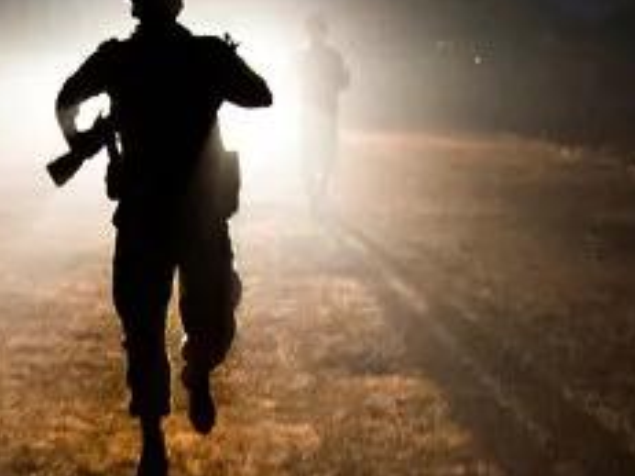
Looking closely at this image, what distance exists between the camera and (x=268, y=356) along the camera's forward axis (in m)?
5.82

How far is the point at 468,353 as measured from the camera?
19.7ft

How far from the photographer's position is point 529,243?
9730 mm

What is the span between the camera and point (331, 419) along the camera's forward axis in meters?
4.80

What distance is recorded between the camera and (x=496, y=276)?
816 cm

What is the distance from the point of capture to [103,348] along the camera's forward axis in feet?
19.3

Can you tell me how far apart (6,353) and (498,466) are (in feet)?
9.77

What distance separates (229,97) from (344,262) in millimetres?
5016

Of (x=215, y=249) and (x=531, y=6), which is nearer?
(x=215, y=249)

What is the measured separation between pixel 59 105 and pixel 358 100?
39855mm

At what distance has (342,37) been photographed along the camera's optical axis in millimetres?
62023

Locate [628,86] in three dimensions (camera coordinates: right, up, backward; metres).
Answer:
(8.71, 4.37, -29.83)

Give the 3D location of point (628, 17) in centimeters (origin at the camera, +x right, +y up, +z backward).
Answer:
(1167, 850, -3988)

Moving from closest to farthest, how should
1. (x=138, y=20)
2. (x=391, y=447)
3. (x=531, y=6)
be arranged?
(x=138, y=20)
(x=391, y=447)
(x=531, y=6)

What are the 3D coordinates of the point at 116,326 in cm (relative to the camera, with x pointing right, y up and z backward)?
(-135, -59, -641)

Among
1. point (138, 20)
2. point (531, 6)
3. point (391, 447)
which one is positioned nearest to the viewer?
point (138, 20)

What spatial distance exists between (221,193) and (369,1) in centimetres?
5561

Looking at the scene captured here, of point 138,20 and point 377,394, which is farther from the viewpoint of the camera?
point 377,394

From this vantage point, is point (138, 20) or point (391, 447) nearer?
point (138, 20)

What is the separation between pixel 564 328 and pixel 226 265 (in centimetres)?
319

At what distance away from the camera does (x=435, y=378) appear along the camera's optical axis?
553 centimetres

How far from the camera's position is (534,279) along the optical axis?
807 cm

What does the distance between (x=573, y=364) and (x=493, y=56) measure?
33689mm
